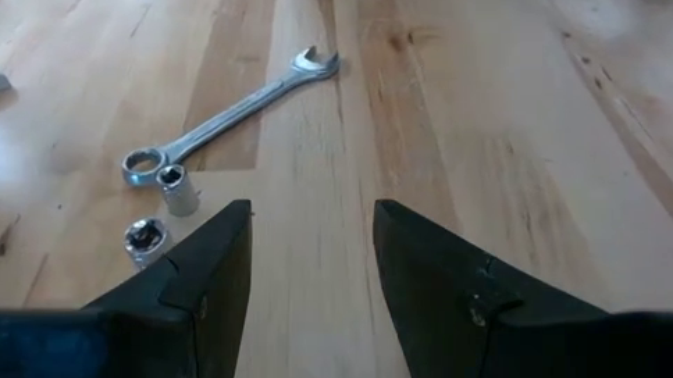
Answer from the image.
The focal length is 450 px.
1. How far does the hand need to go straight ahead to be even with the silver wrench at <227, 125>?
5.2 inches
2. Looking at the image, does the silver wrench at <227, 125> sit to the right of the end effector? (yes/no)
no
